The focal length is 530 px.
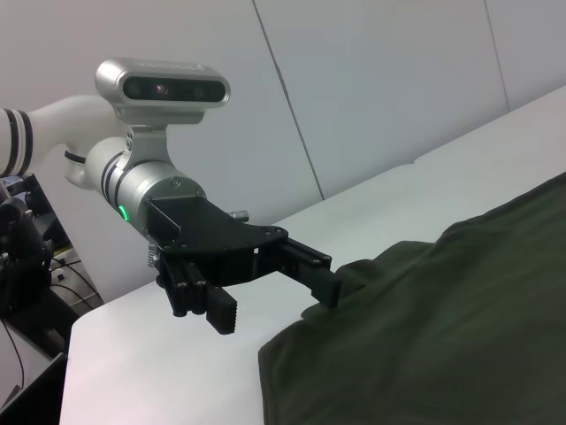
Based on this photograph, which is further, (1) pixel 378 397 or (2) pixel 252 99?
(2) pixel 252 99

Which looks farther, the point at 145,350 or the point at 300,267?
the point at 145,350

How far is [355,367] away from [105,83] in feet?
0.981

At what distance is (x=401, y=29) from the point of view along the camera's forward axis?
88.9 centimetres

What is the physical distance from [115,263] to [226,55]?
0.372 meters

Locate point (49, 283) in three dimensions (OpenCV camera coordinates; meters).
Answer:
(-0.795, 0.232, 1.799)

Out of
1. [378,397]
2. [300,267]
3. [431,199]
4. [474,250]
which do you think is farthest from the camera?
[431,199]

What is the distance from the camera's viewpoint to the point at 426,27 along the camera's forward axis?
901 mm

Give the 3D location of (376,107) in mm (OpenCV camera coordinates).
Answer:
(150, -181, 913)

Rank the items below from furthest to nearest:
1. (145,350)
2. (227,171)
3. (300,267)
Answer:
(227,171), (145,350), (300,267)

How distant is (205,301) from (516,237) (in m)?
0.377

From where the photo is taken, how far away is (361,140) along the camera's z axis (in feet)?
3.026

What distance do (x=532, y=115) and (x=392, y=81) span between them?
9.62 inches

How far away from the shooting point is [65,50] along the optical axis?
0.753m

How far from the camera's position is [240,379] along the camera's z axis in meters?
0.514

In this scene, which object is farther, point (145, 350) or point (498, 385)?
point (145, 350)

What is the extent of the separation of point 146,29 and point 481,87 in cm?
58.0

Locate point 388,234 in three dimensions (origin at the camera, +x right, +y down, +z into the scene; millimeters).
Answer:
(129, 26, 689)

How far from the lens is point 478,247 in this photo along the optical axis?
55.4 cm

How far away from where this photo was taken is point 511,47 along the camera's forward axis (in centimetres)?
95.9

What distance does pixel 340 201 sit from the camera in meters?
0.873

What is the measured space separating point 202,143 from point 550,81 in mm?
654

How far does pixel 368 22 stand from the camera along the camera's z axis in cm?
86.9
